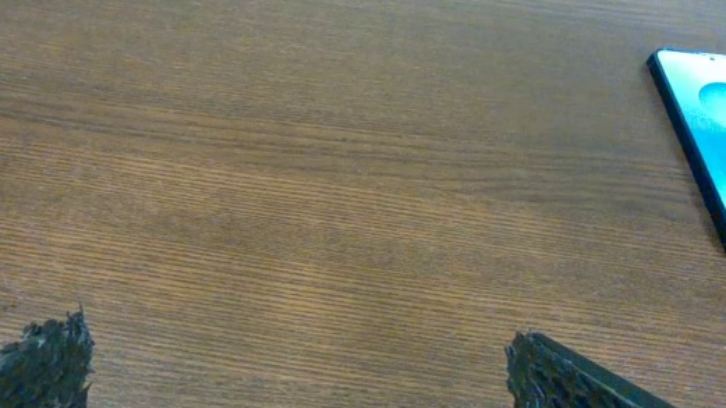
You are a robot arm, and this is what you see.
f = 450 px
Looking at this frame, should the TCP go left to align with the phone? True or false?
false
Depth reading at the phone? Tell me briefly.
I'd estimate 28.3 centimetres.
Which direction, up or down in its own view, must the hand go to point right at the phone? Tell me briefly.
It has to go up to point at the phone.
